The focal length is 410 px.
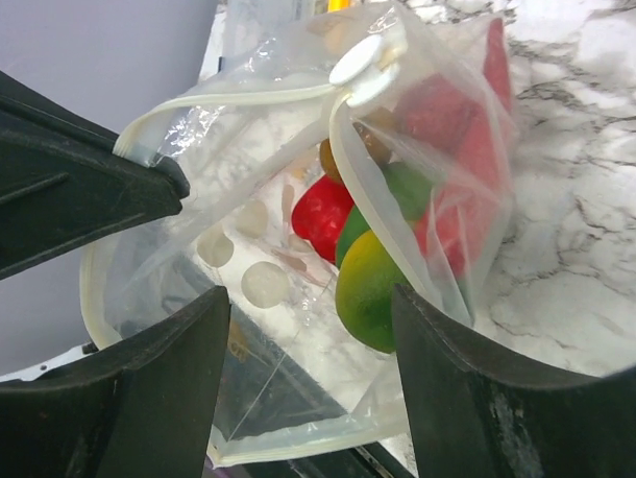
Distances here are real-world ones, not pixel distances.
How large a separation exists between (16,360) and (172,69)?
51.5cm

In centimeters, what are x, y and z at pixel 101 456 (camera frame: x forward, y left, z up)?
(6.6, 3.5, -3.5)

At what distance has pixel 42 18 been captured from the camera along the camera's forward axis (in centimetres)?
49.7

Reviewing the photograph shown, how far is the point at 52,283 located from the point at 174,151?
0.614m

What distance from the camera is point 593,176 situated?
0.830 ft

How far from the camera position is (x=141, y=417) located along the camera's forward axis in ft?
0.260

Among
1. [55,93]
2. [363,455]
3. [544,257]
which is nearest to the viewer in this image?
[544,257]

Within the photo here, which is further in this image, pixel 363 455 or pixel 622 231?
pixel 363 455

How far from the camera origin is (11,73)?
498 mm

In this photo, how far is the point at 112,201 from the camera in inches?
5.49

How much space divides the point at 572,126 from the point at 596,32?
0.196ft

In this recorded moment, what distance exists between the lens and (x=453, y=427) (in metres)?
0.077

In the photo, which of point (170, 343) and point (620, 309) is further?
point (620, 309)

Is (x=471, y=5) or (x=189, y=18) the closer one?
(x=471, y=5)

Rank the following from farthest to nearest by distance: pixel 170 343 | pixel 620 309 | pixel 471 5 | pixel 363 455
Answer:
1. pixel 363 455
2. pixel 471 5
3. pixel 620 309
4. pixel 170 343

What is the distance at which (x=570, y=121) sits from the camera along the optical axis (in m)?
0.263

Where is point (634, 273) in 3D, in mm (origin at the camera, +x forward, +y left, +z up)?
(236, -188, -21)

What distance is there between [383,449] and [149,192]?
12.24 inches

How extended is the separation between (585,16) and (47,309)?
75.8cm

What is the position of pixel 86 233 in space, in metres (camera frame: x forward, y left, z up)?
(0.144, 0.081, 0.002)

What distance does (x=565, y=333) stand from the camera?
0.259 m

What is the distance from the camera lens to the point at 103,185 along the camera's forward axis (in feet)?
0.446

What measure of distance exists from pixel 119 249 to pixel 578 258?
0.264 meters
